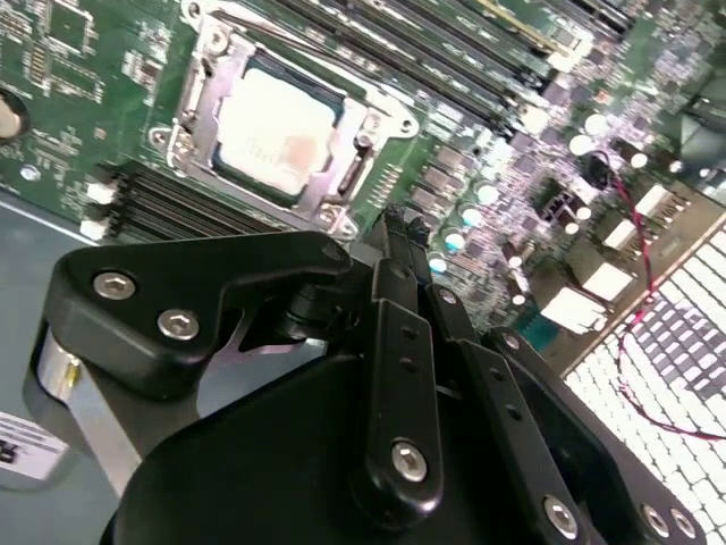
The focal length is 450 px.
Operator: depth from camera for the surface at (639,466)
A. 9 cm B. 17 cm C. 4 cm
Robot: A
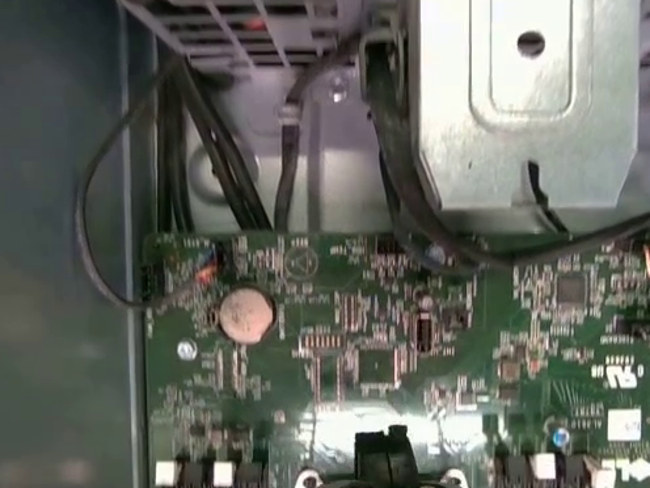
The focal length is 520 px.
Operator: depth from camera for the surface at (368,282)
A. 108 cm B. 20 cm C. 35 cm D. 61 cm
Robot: B
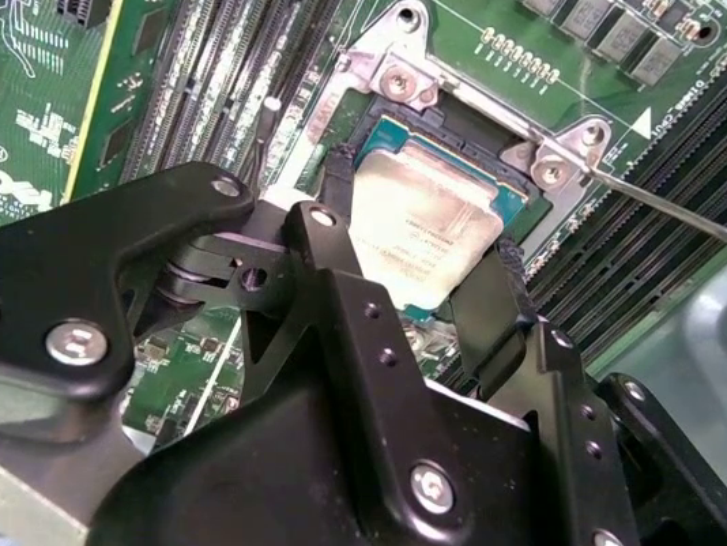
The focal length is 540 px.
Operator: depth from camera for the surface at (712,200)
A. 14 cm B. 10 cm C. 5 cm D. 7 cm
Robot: A
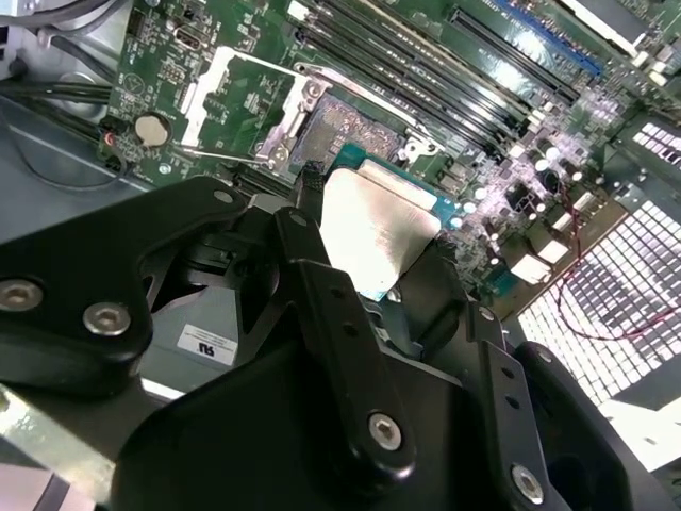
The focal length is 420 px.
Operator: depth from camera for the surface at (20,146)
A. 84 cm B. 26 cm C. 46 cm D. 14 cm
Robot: B
